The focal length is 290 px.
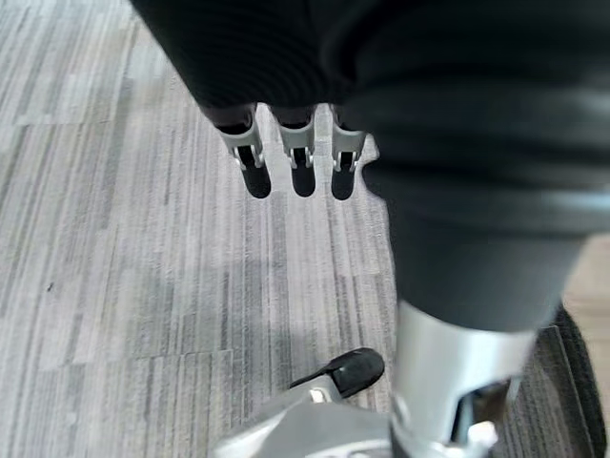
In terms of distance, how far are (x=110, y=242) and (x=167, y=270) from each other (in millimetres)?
133

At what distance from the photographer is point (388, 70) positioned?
58 mm

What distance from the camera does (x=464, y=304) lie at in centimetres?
7.8

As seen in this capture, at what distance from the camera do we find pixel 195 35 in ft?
0.20

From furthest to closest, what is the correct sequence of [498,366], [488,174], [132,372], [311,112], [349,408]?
[132,372]
[349,408]
[311,112]
[498,366]
[488,174]

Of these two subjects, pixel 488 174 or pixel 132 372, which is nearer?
pixel 488 174

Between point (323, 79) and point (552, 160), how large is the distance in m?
0.05

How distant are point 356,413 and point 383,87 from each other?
17.6 cm

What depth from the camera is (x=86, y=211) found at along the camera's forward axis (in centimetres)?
59.8

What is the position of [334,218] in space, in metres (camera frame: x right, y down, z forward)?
(0.046, -0.041, 0.620)

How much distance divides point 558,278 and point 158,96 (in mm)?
838

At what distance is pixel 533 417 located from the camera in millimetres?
482

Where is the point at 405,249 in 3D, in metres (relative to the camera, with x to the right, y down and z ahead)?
(0.027, 0.003, 0.083)

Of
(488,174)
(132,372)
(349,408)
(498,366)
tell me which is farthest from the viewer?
(132,372)

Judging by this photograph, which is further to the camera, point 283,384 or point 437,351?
point 283,384

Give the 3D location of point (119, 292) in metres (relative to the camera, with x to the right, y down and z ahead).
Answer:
(-0.376, 0.106, 0.556)

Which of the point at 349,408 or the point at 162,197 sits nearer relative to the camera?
the point at 349,408

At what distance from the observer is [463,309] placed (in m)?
0.08

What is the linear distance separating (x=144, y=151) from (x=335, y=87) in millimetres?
713

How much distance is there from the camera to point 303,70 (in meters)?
0.07

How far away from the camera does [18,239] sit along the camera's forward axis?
0.57 metres

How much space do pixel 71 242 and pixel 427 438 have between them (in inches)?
28.02

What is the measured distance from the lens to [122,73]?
0.71 meters
